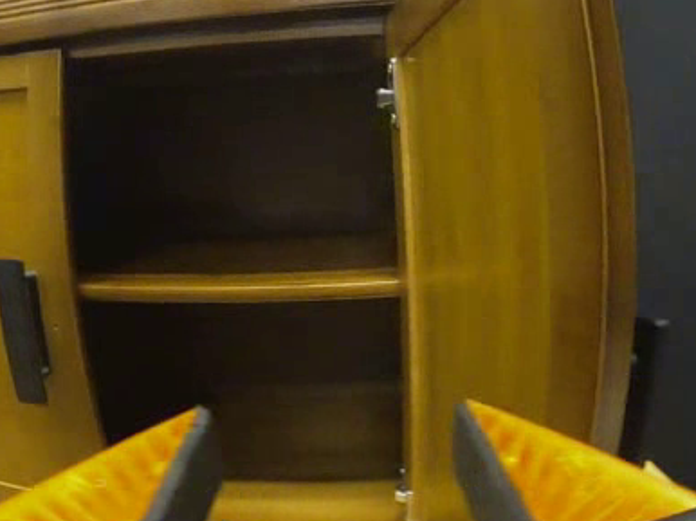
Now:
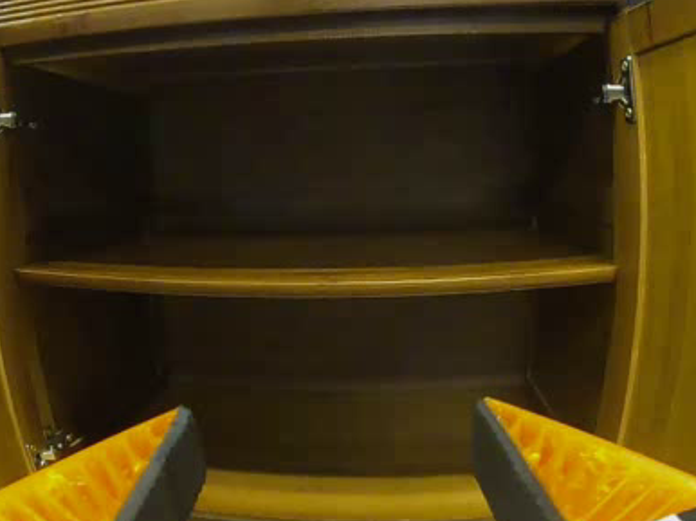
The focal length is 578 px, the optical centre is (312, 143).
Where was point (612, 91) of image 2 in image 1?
[383, 94]
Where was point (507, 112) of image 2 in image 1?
[360, 116]
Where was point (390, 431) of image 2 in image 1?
[247, 435]
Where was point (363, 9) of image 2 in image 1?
[136, 24]
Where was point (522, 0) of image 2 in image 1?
[289, 5]
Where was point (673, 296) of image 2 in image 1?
[434, 312]
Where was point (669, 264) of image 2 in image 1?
[429, 277]
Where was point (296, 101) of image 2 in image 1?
[153, 111]
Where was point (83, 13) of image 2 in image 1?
out of view
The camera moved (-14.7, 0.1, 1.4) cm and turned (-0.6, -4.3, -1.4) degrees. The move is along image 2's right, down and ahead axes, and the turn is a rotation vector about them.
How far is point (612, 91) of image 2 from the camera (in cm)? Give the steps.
Same point in image 1: (383, 94)
Lens distortion: too large to triangulate
Depth by eye ≈ 40.5 cm
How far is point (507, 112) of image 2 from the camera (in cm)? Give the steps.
Same point in image 1: (360, 116)
Lens distortion: too large to triangulate
Depth by eye ≈ 78.2 cm
